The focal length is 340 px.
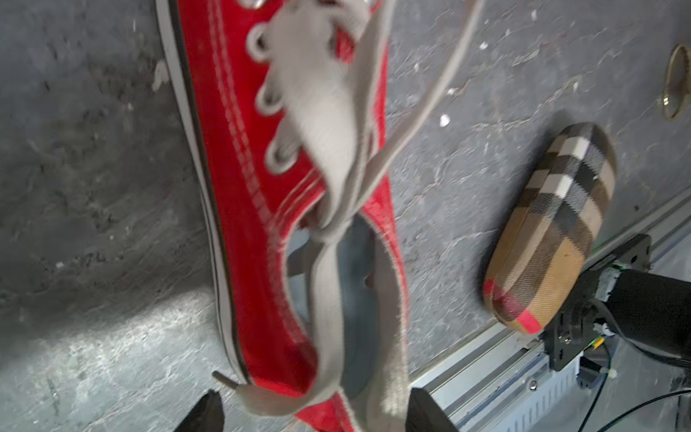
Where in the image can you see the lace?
[324, 123]

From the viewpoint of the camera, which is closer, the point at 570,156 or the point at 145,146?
the point at 145,146

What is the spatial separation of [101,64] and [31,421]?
128mm

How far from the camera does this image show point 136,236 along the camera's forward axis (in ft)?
0.421

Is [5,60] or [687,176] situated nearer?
[5,60]

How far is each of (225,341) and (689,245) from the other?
2.123ft

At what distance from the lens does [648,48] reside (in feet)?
1.203

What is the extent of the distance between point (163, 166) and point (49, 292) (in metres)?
0.060

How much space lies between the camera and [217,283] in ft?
0.484

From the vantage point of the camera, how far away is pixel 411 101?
0.202m

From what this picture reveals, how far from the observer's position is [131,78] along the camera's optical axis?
121mm

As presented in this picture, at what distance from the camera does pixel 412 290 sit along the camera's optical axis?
0.730 ft

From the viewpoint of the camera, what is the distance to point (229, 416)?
16.0cm

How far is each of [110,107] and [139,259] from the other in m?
0.056

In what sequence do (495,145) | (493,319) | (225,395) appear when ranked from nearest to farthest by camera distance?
(225,395), (495,145), (493,319)

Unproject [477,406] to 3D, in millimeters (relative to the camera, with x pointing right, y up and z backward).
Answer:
(104, -144, -280)

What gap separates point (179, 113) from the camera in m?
0.132

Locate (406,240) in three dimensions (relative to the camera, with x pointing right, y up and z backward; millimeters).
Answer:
(36, -15, -213)
